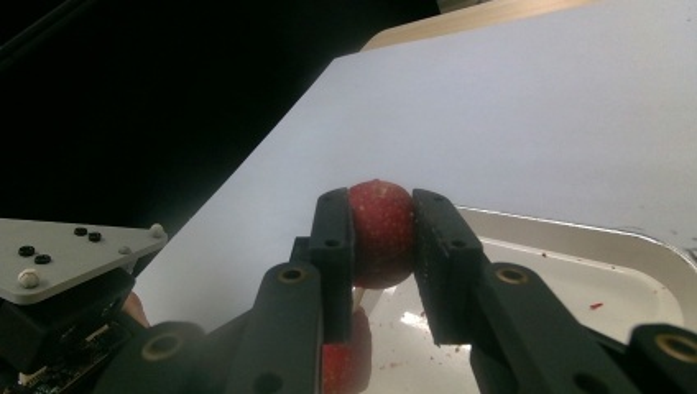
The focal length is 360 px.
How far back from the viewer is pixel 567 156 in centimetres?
21.4

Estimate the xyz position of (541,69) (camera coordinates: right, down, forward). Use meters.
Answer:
(0.152, -0.100, 0.279)

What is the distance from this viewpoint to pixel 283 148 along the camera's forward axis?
45.3 centimetres

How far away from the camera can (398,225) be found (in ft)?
0.303

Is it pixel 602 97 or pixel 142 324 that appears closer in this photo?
pixel 142 324

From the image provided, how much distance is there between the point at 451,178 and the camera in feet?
0.843

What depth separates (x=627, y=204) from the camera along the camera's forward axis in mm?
177

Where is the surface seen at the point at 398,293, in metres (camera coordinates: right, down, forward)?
(0.030, 0.058, 0.214)

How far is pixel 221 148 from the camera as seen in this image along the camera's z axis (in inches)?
39.98

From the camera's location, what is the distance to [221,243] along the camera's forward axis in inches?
15.12

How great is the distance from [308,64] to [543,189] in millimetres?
1060

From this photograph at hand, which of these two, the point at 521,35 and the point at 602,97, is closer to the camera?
the point at 602,97

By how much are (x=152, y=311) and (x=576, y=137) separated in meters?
0.411

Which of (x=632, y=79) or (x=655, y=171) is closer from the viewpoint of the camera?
(x=655, y=171)

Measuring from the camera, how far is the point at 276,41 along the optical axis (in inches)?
43.19

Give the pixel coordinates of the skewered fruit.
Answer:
[346, 363]

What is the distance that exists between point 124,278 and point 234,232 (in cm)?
23.3

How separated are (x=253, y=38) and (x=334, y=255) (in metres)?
1.134
